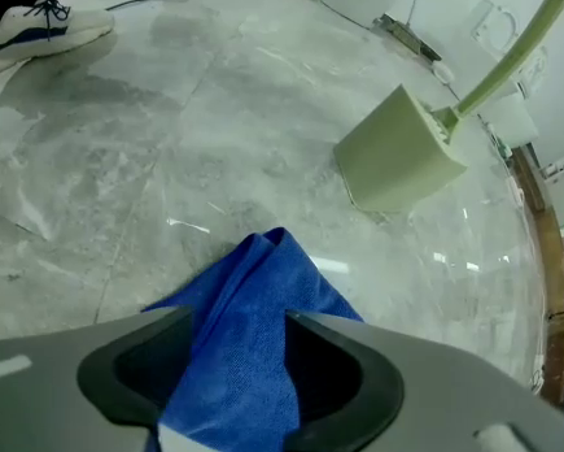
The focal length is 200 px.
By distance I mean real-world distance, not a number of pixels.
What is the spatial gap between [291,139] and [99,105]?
0.240 m

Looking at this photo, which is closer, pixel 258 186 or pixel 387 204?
pixel 258 186

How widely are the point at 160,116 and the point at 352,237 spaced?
250mm

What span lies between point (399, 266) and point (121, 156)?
331 millimetres

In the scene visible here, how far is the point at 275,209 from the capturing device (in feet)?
0.616

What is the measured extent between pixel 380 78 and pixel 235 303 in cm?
60.3

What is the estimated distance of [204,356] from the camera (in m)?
0.125

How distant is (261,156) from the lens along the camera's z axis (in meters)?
0.201

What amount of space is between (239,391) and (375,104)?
1.581 ft

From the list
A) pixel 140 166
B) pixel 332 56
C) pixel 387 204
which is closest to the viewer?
pixel 140 166

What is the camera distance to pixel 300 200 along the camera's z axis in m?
0.201

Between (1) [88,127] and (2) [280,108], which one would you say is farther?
(2) [280,108]

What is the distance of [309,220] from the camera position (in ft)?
0.650

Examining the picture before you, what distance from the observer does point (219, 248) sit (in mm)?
157

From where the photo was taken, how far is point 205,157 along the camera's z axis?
0.176 m

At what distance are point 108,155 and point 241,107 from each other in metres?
0.165

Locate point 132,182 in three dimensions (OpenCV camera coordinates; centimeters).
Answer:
(-13.3, -3.9, 14.1)

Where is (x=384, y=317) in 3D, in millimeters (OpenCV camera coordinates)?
(113, 98, 200)

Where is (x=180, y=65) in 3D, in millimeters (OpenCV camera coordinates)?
(-134, -232, 203)

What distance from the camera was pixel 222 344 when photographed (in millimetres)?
133

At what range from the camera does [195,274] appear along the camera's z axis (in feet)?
0.470

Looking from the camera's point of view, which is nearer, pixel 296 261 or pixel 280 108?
pixel 296 261

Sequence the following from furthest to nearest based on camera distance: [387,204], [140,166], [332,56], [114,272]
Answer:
1. [332,56]
2. [387,204]
3. [140,166]
4. [114,272]
